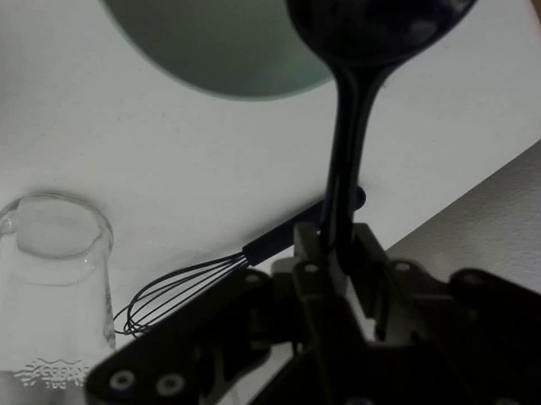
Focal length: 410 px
Of the spot at pixel 45,135 and the spot at pixel 306,232, the more remote from the camera is the spot at pixel 45,135.
The straight-line distance between the spot at pixel 446,149 and the spot at pixel 89,80 is 30 cm.
The spot at pixel 102,282 is at a depth of 30 cm.
